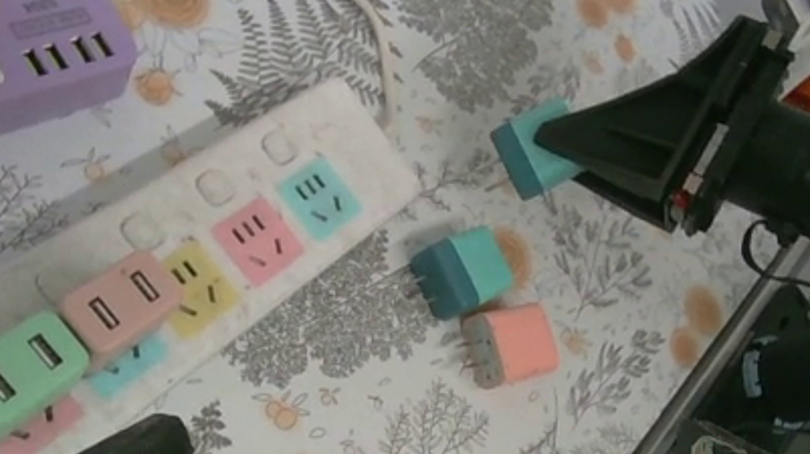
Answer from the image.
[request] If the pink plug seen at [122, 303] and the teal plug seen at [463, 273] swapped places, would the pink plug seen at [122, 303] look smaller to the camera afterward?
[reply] yes
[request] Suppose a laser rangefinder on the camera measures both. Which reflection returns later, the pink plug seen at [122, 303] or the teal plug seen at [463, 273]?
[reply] the teal plug
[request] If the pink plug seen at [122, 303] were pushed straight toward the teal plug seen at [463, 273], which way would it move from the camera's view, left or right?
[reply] right
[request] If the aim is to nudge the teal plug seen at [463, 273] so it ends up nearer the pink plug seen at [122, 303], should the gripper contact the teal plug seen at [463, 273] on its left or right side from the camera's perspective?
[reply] right
